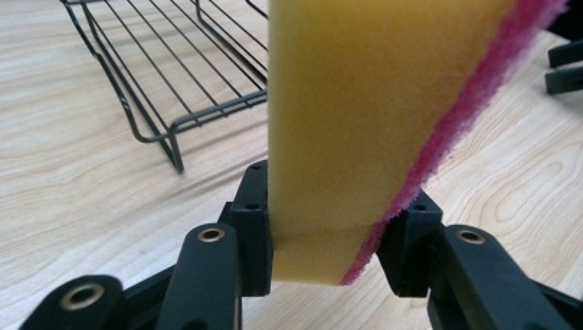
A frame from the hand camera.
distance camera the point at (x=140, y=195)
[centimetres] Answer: 19 centimetres
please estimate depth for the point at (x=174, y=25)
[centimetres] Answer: 32 centimetres
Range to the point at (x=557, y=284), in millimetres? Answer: 188 millimetres
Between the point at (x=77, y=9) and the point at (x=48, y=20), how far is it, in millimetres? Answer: 33 millimetres
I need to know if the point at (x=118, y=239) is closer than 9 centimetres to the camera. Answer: no
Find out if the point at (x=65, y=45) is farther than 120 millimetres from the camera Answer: yes
